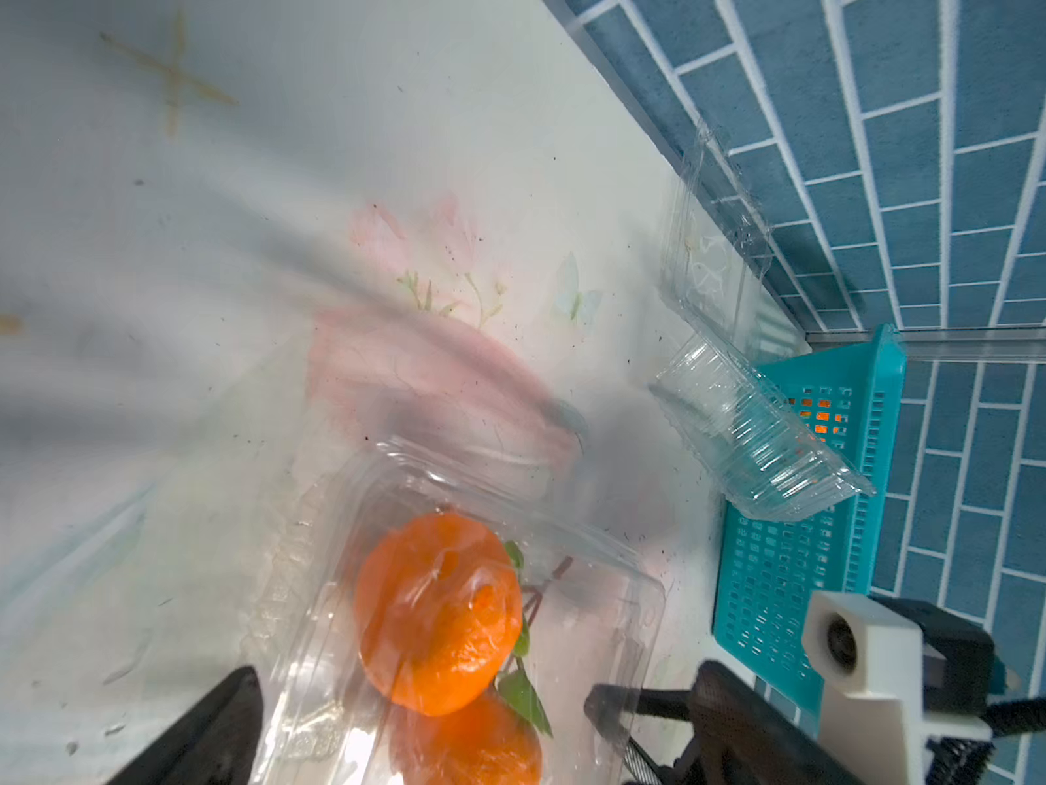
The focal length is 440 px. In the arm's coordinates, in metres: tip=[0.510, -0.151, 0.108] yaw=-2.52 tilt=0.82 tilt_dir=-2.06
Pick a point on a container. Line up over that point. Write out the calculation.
Container: pixel (345, 737)
Where the gripper would land: (306, 541)
Error right in the picture ≈ 0.009 m
Error up in the picture ≈ -0.077 m
Picture right, in the arm's axes = (cos(yaw), sin(yaw)) = (cos(-2.52), sin(-2.52)) = (-0.813, -0.582)
Picture up, in the arm's axes = (-sin(yaw), cos(yaw)) = (0.582, -0.813)
Move = error right · picture right + error up · picture up = 0.009 · (-0.813, -0.582) + (-0.077) · (0.582, -0.813) = (-0.052, 0.057) m
New position = tip + move = (0.510, -0.151) + (-0.052, 0.057) = (0.458, -0.094) m
Distance to move = √((-0.052)² + 0.057²) = 0.077 m
Lined up already (within 0.02 m)? 0.077 ≥ 0.02, so no
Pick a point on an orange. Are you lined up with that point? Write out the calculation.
Orange: pixel (437, 600)
Where the gripper would land: (306, 541)
Error right in the picture ≈ 0.022 m
Error up in the picture ≈ -0.011 m
Picture right, in the arm's axes = (cos(yaw), sin(yaw)) = (cos(-2.52), sin(-2.52)) = (-0.813, -0.582)
Picture up, in the arm's axes = (-sin(yaw), cos(yaw)) = (0.582, -0.813)
Move = error right · picture right + error up · picture up = 0.022 · (-0.813, -0.582) + (-0.011) · (0.582, -0.813) = (-0.024, -0.004) m
New position = tip + move = (0.510, -0.151) + (-0.024, -0.004) = (0.486, -0.155) m
Distance to move = √((-0.024)² + (-0.004)²) = 0.024 m
Lined up (within 0.02 m)? 0.024 ≥ 0.02, so no
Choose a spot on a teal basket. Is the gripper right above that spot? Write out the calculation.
Teal basket: pixel (842, 385)
Where the gripper would land: (306, 541)
Error right in the picture ≈ 0.430 m
Error up in the picture ≈ 0.037 m
Picture right, in the arm's axes = (cos(yaw), sin(yaw)) = (cos(-2.52), sin(-2.52)) = (-0.813, -0.582)
Picture up, in the arm's axes = (-sin(yaw), cos(yaw)) = (0.582, -0.813)
Move = error right · picture right + error up · picture up = 0.430 · (-0.813, -0.582) + 0.037 · (0.582, -0.813) = (-0.328, -0.280) m
New position = tip + move = (0.510, -0.151) + (-0.328, -0.280) = (0.182, -0.431) m
Distance to move = √((-0.328)² + (-0.280)²) = 0.431 m
Lined up (within 0.02 m)? 0.431 ≥ 0.02, so no
